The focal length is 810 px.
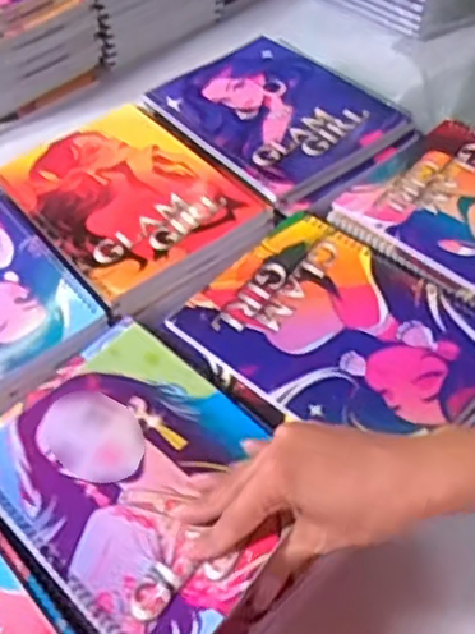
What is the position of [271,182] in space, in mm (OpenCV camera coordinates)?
(27, -108, 650)

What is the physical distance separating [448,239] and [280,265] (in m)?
0.12

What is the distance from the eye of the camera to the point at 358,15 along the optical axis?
2.923ft

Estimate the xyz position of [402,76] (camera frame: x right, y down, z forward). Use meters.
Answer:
(0.169, -0.247, 0.827)

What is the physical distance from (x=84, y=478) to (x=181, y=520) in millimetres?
70

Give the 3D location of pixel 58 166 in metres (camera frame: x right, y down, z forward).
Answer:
(-0.153, -0.128, 0.684)

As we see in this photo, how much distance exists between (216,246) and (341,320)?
0.12 meters

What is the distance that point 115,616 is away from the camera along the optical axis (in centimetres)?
44.1

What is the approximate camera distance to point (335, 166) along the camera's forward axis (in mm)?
663

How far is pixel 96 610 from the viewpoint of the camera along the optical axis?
445 mm

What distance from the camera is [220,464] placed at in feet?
1.64

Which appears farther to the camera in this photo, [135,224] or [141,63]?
[141,63]

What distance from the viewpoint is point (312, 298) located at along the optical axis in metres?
0.58

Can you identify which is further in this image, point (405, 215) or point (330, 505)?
point (405, 215)

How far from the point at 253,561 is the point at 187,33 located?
0.64 metres

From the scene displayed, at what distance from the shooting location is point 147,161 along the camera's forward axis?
679mm

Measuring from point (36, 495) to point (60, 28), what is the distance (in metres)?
0.50

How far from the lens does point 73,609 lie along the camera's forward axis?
45.0 cm

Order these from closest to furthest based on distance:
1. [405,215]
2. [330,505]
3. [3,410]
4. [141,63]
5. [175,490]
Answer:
[330,505]
[175,490]
[3,410]
[405,215]
[141,63]

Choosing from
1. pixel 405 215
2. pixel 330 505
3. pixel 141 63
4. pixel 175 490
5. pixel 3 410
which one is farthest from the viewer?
pixel 141 63

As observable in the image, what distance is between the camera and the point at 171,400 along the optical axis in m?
0.53

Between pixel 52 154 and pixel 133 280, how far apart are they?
0.17 m

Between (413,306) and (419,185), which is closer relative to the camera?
(413,306)
